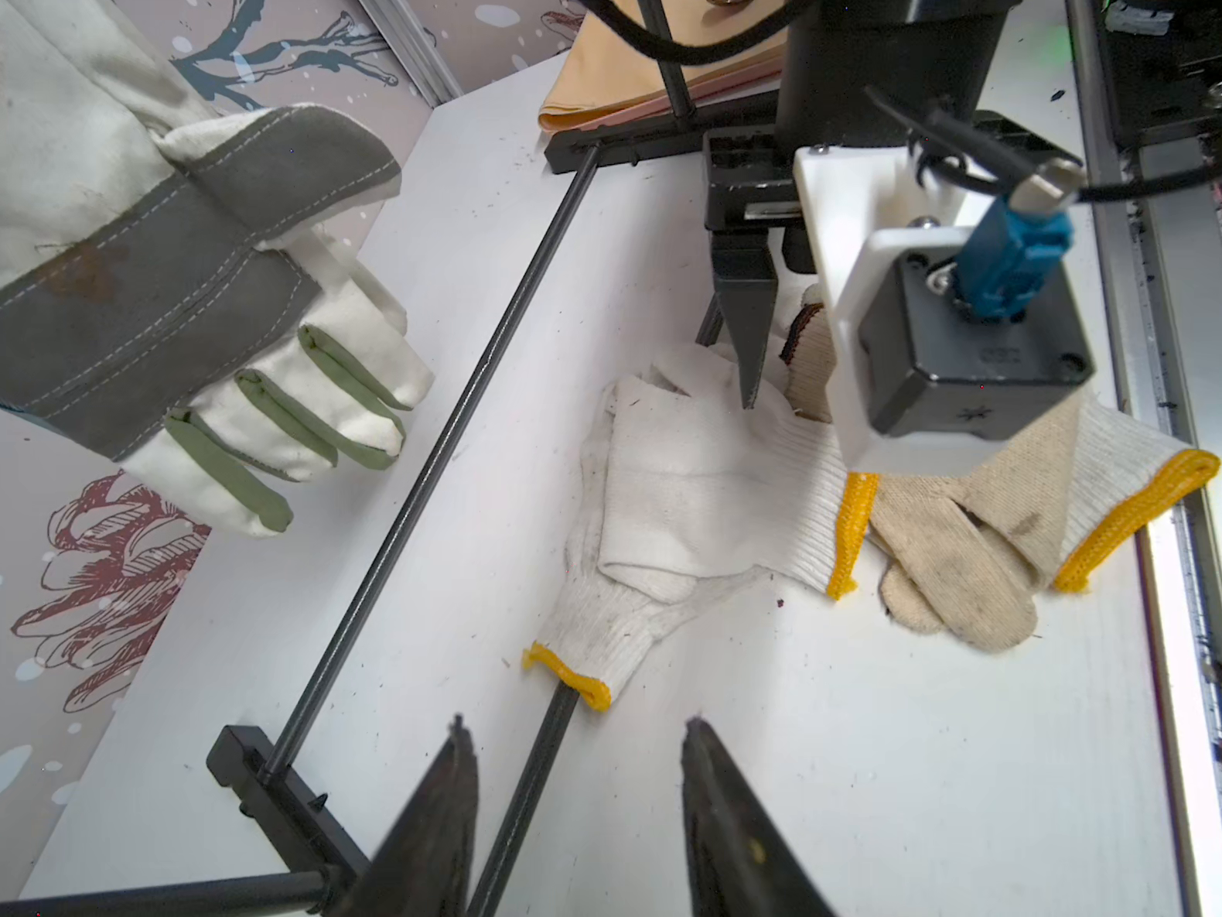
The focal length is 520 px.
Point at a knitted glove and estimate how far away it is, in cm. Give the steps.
Location: (67, 222)
Opposite edges: (29, 413), (188, 88)
Apparent size = sqrt((188 - 29)^2 + (413 - 88)^2) = 362 px
Actual size: about 13.9 cm
Distance from the camera = focal length * actual size / apparent size = 520 * 13.9 / 362 = 20.0 cm
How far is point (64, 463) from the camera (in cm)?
50.4
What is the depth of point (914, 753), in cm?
21.5
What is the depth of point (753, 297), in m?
0.189
